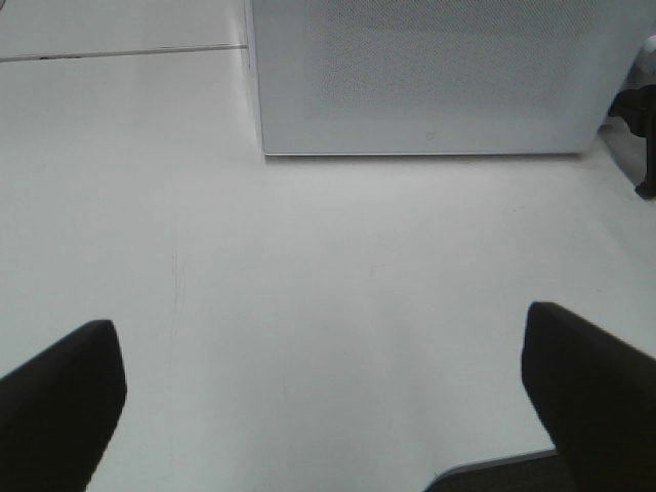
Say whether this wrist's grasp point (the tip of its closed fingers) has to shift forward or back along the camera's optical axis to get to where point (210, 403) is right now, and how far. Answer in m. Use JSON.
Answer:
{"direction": "forward", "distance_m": 0.256}

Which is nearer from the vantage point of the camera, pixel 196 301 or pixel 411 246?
pixel 196 301

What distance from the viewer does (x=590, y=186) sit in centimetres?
54.4

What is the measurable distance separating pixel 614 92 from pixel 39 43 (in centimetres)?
71.9

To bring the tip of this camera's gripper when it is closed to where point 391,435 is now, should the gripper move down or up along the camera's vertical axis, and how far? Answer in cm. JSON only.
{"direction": "down", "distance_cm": 12.0}

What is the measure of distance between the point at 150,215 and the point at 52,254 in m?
0.09

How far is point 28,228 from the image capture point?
482mm

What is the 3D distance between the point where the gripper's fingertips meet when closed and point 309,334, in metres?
0.30

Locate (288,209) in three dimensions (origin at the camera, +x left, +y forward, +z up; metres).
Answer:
(0.038, 0.509, 0.014)

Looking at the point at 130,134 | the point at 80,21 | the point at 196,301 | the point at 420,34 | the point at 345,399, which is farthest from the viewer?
the point at 80,21

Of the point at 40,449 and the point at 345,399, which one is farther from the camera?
the point at 345,399

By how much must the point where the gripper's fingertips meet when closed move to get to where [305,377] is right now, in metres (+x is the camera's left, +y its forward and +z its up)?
(0.015, 0.271, -0.087)

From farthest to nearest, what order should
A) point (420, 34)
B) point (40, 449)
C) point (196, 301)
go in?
point (420, 34)
point (196, 301)
point (40, 449)

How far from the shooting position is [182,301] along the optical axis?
0.43m

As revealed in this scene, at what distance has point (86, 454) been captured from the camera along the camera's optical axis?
0.10 meters

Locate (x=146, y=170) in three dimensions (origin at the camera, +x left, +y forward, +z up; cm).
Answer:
(19.1, 53.9, 5.6)

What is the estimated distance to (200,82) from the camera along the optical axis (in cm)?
65.0

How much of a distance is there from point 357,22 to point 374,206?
175 mm

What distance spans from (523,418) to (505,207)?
0.22 m

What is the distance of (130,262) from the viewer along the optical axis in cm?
45.9

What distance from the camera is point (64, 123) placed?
1.925 ft

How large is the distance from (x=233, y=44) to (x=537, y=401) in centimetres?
68.7

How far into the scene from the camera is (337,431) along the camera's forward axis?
0.37m

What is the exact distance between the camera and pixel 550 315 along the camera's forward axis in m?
0.11

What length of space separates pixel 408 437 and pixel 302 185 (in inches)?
10.61

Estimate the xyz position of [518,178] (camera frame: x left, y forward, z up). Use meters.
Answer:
(-0.207, 0.549, 0.048)
